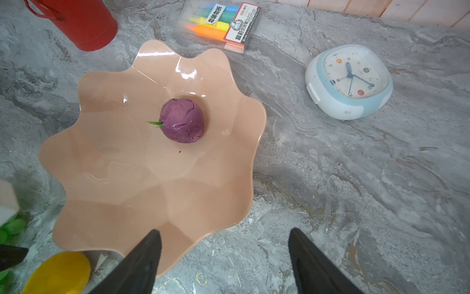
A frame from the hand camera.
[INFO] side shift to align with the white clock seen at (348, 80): 7 inches to the right
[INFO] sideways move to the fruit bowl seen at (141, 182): 4 inches to the left
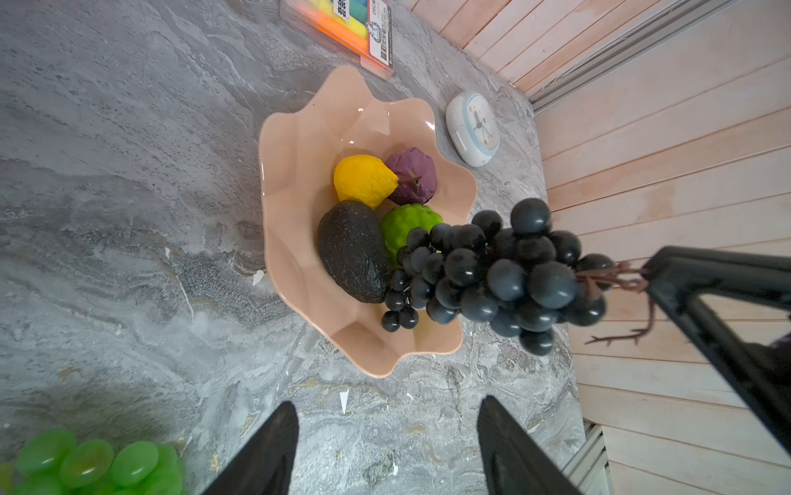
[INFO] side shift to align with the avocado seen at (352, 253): 1 inch to the left
